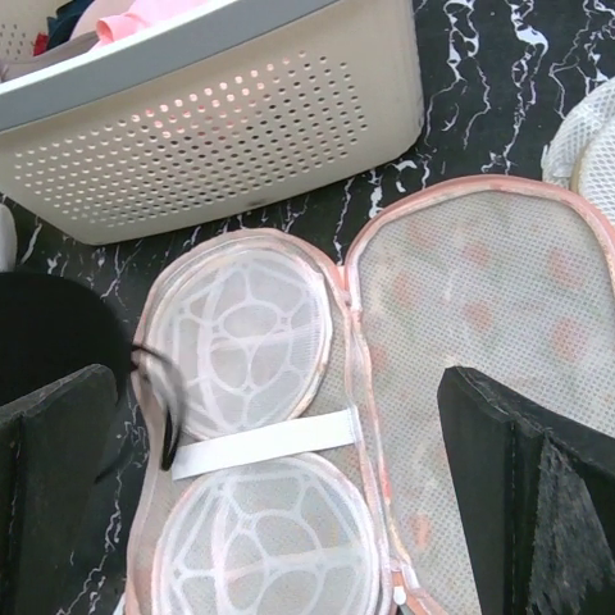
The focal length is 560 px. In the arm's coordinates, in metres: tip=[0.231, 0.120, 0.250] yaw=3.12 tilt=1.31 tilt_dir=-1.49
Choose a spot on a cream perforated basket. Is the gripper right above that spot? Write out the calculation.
Cream perforated basket: pixel (246, 103)
Where the gripper would land: (410, 478)
Error right in the image ≈ -0.064 m
Error up in the image ≈ 0.216 m
Image right, in the arm's axes = (cos(yaw), sin(yaw)) = (cos(3.12), sin(3.12)) = (-1.000, 0.022)
Image up, in the arm's axes = (-sin(yaw), cos(yaw)) = (-0.022, -1.000)
Move = error right × image right + error up × image up = -0.064 × (-1.000, 0.022) + 0.216 × (-0.022, -1.000) = (0.059, -0.217) m
Target = tip + move = (0.231, 0.120) + (0.059, -0.217) = (0.290, -0.097) m
Distance to move = √(0.059² + (-0.217)²) = 0.225 m
Lined up (within 0.02 m)? 0.225 ≥ 0.02, so no
